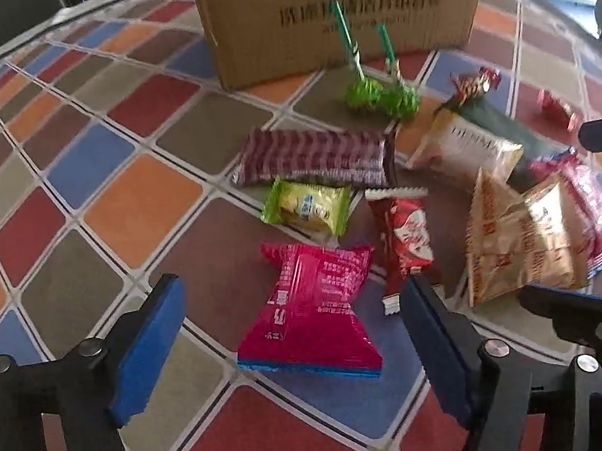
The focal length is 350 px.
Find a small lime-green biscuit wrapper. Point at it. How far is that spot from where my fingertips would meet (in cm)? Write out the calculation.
Where the fingertips would meet: pixel (290, 278), depth ≈ 13.1 cm
Small lime-green biscuit wrapper: pixel (307, 208), depth ≈ 17.4 cm
Ahead = object depth - fingertip depth = 17.4 - 13.1 = 4.3 cm
Right of the fingertips ≈ 0.8 cm
Down from the fingertips ≈ -2.5 cm
Straight-line distance = √(ahead² + right² + down²) = √(4.3² + 0.8² + (-2.5)²) = 5.0 cm
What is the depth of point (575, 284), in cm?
13.3
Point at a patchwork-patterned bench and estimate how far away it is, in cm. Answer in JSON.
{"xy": [70, 165], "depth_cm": 23.7}
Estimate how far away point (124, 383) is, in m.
0.062
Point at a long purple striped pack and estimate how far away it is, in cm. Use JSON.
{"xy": [315, 157], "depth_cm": 20.2}
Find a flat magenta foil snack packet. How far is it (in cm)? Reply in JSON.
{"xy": [312, 312], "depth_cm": 12.4}
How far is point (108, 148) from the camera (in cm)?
24.2
